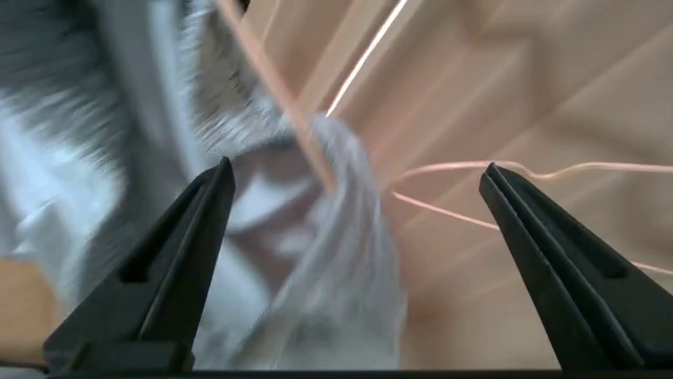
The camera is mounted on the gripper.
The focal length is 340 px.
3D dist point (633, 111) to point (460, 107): 19 centimeters
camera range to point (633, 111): 36 centimeters
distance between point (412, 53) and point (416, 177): 21 centimeters
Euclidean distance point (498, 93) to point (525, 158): 10 centimeters
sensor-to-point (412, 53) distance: 48 centimeters
